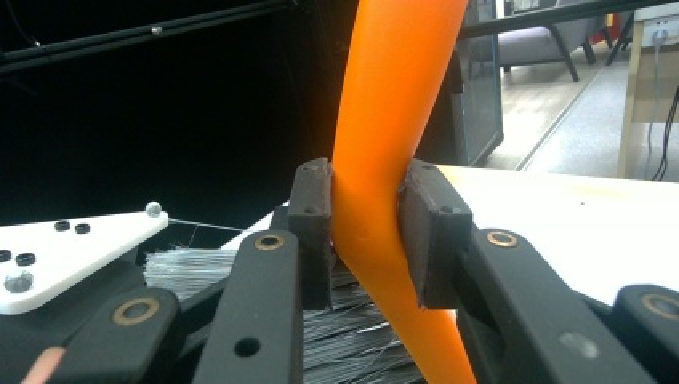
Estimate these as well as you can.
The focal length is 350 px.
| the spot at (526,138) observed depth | 88.0 in |
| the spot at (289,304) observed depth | 2.2 in |
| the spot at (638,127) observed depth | 50.7 in |
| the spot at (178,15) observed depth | 41.5 in |
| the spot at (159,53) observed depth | 40.1 in |
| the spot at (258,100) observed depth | 50.1 in |
